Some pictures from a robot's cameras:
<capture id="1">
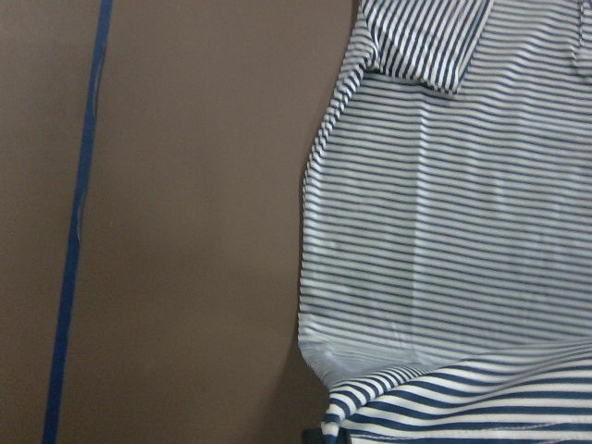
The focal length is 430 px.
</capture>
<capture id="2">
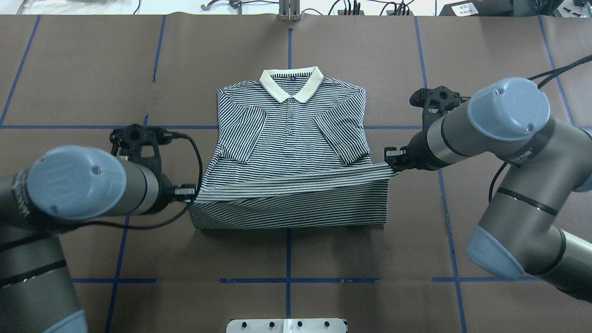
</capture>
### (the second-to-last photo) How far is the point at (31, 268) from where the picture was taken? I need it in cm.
34.7cm

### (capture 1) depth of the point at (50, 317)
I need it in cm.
33.8cm

